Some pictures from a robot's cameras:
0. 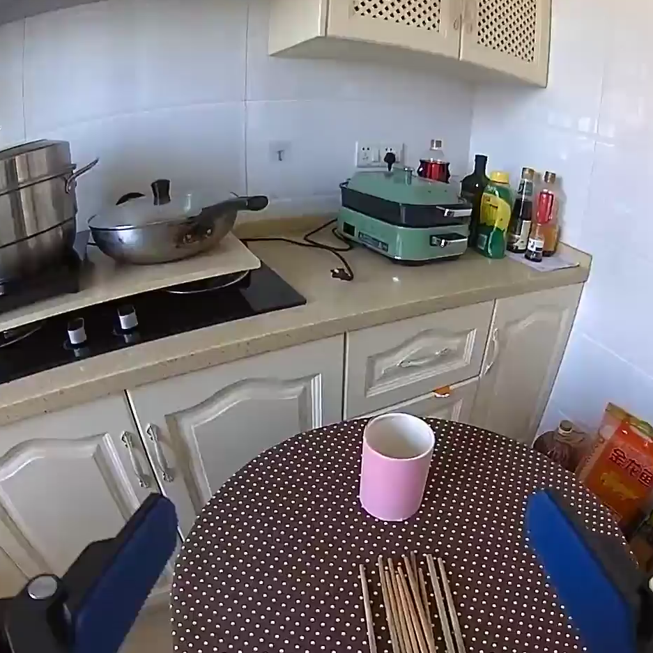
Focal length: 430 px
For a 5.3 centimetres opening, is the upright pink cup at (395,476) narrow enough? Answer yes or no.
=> no
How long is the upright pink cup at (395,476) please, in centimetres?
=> 13.2
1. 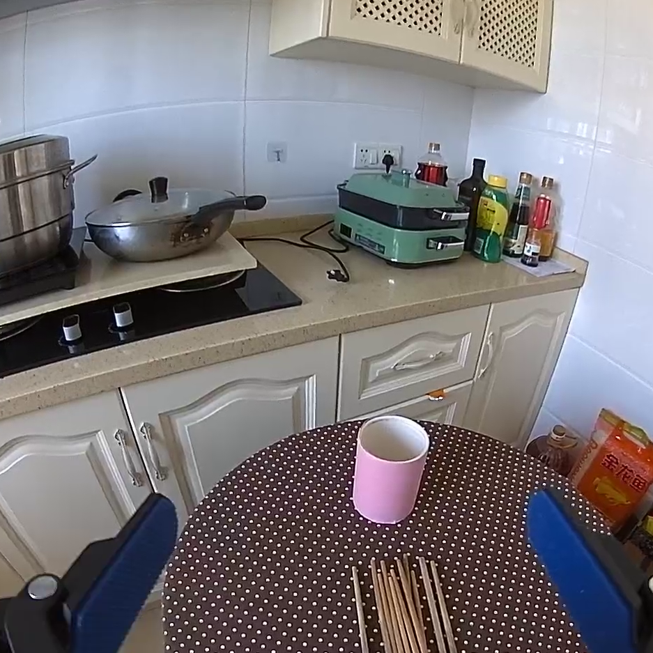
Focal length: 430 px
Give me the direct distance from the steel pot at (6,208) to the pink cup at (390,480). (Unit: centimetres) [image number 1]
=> 76.9
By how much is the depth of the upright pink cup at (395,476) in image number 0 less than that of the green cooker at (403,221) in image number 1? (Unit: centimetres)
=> 46.2
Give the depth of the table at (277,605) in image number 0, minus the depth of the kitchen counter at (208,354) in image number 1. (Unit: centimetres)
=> -25.9
